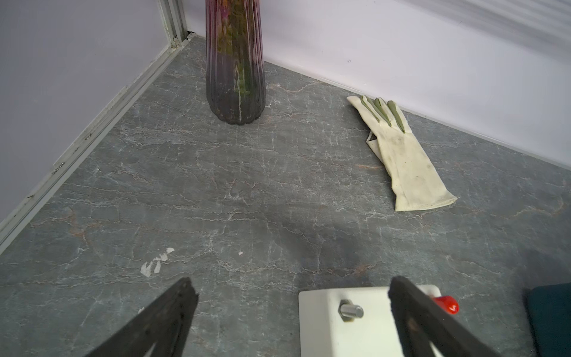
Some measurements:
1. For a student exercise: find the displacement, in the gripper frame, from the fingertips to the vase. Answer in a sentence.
Move 0.074 meters to the left, 0.098 meters up and 0.257 meters forward.
